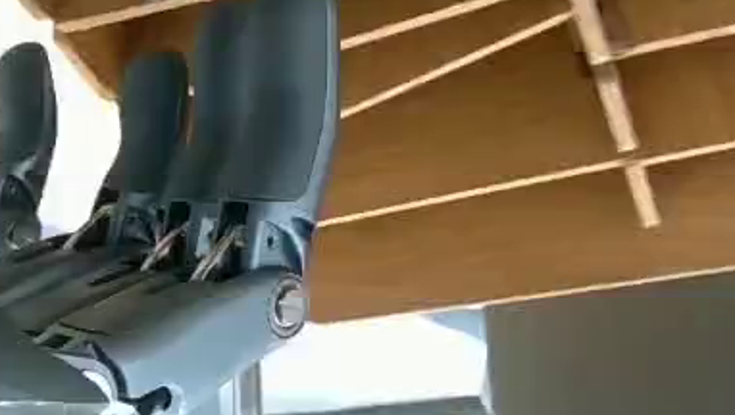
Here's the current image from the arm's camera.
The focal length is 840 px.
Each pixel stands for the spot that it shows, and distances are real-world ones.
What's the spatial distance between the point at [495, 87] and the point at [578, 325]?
roughly 4.2 inches
